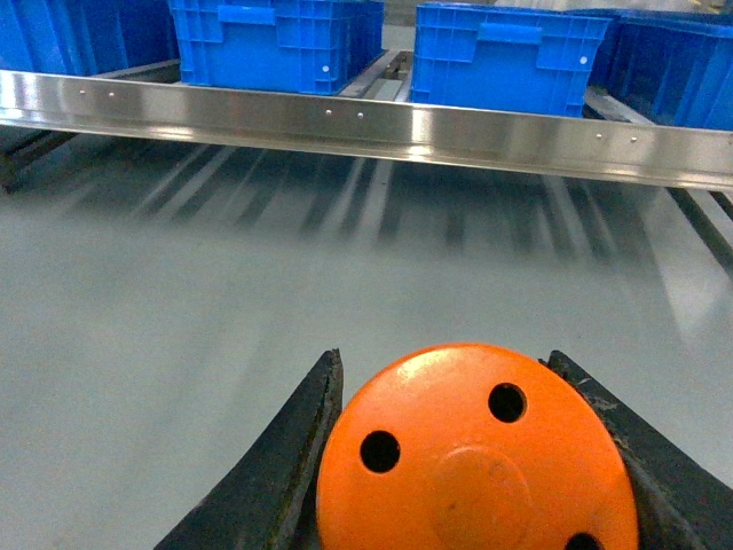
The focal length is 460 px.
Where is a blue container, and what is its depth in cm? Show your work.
Pixel: (482, 56)
Endpoints: (416, 51), (592, 66)
Size in the image = √((592 − 416)² + (66 − 51)²) = 177 px
Physical size ≈ 31.2 cm
Depth = focal length × physical size ÷ size in the image = 460 × 31.2 ÷ 177 = 81.1 cm
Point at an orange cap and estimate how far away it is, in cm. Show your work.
Pixel: (466, 449)
Endpoints: (326, 446), (615, 446)
Size in the image = 615 − 326 = 289 px
Physical size ≈ 4.4 cm
Depth = focal length × physical size ÷ size in the image = 460 × 4.4 ÷ 289 = 7.0 cm
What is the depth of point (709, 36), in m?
0.77
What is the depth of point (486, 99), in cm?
85.5
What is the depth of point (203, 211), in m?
1.11
